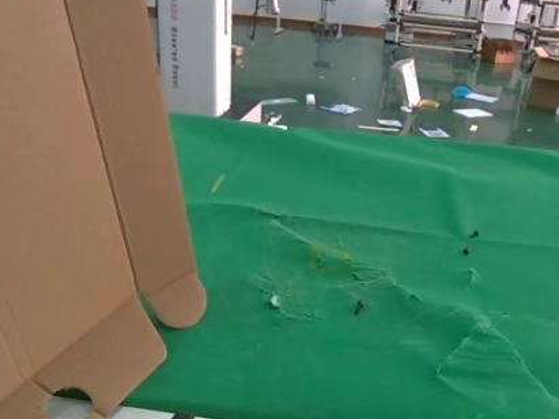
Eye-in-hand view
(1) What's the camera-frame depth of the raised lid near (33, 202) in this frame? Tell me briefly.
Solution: Somewhere near 12.2 inches.
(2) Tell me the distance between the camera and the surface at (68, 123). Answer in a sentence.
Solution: I'd say 12.7 inches.
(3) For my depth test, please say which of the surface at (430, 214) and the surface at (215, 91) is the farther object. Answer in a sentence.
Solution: The surface at (215, 91) is farther.
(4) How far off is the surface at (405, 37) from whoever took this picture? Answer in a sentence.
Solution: The depth is 247.8 inches.
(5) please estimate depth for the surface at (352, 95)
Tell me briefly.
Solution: Maybe 169.1 inches.
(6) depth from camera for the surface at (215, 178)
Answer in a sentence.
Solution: It's 25.3 inches away.
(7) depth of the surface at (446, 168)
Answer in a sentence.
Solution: It's about 27.1 inches away.
